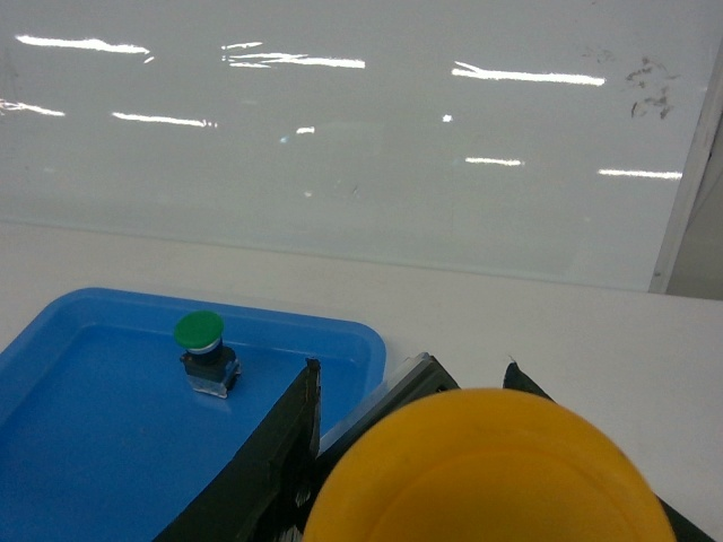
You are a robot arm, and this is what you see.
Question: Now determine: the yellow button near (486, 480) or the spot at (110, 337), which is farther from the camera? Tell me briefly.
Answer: The spot at (110, 337), I'd say.

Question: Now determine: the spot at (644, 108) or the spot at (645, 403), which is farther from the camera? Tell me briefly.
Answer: The spot at (644, 108), I'd say.

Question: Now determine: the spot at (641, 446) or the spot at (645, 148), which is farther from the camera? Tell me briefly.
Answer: The spot at (645, 148), I'd say.

